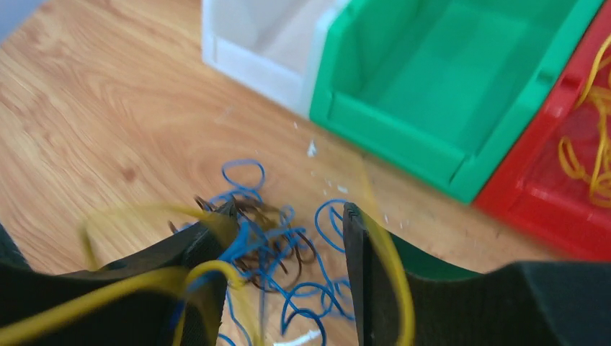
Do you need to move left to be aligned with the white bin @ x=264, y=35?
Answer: Yes.
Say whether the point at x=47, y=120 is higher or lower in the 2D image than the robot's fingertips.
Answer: The point at x=47, y=120 is higher in the 2D image.
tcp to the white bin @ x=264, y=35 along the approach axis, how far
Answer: The approach-axis offset between the TCP and the white bin @ x=264, y=35 is 0.214 m.
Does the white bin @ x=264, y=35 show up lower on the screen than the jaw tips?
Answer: No.
